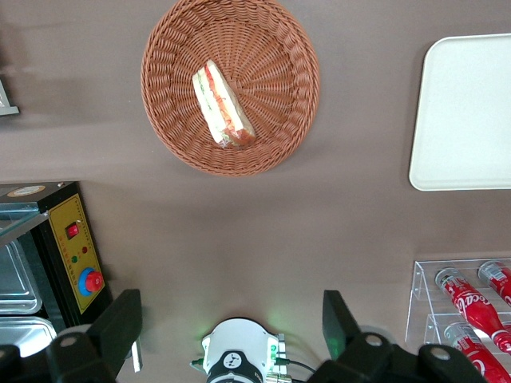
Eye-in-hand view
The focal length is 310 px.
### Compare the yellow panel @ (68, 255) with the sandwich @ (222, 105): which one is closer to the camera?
The sandwich sits closer.

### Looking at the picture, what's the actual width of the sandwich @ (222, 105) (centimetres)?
Best guess: 5.9 centimetres.

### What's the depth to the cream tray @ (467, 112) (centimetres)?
54.3 centimetres or so.

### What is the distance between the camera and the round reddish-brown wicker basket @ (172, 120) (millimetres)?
Depth: 564 millimetres.

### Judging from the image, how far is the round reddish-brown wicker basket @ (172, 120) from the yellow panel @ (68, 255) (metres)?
Around 0.329 metres.

